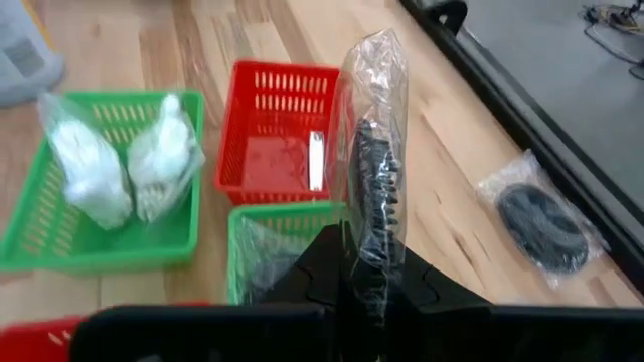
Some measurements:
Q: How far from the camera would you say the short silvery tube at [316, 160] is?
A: 32.8 centimetres
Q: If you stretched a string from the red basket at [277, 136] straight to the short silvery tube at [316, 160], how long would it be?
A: 5.4 centimetres
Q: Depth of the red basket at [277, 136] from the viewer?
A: 34.8 centimetres
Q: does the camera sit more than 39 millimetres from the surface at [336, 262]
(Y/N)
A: Y
